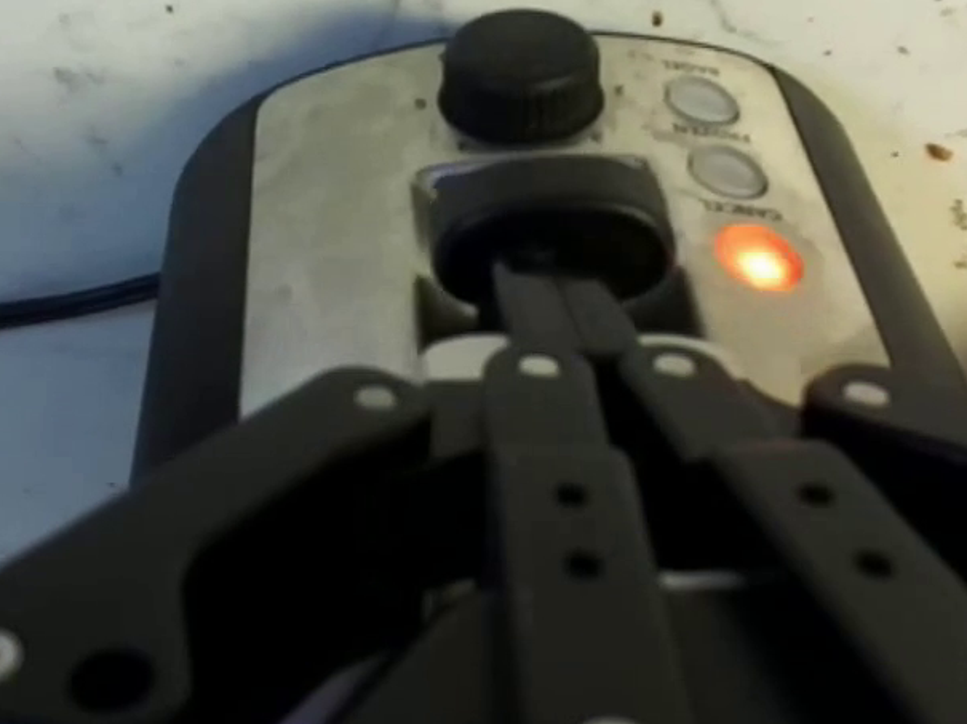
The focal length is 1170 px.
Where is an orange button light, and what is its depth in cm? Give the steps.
Position in the image: (758, 258)
Edge pixels: (716, 235), (801, 278)
Span in the image = √((801 - 716)² + (278 - 235)²) = 95 px
Real span ≈ 1.4 cm
Distance = focal length × real span / span in the image = 1170 × 1.4 / 95 = 17.2 cm
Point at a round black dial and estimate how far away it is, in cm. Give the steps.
Position in the image: (523, 77)
Edge pixels: (441, 77), (600, 77)
Span in the image = 600 - 441 = 159 px
Real span ≈ 2.6 cm
Distance = focal length × real span / span in the image = 1170 × 2.6 / 159 = 19.1 cm
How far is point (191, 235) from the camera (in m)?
0.214
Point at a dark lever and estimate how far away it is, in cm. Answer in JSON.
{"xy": [552, 195], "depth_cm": 18.5}
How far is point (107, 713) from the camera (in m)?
0.088
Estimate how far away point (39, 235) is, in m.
0.288
